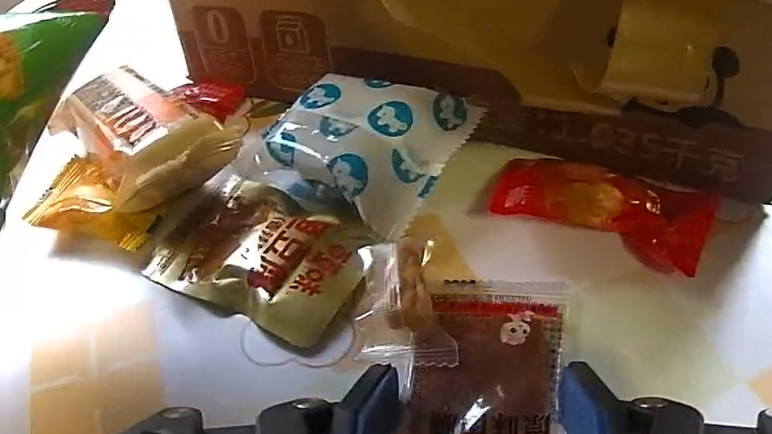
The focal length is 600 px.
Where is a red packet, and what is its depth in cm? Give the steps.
Location: (665, 226)
Endpoints: (495, 185), (708, 236)
Size in pixels = sqrt((708 - 495)**2 + (236 - 185)**2) = 219 px
Physical size ~ 8.1 cm
Distance from the camera = focal length * physical size / size in pixels = 600 * 8.1 / 219 = 22.2 cm
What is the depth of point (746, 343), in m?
0.183
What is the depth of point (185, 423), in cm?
8.2
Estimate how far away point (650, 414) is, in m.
0.092
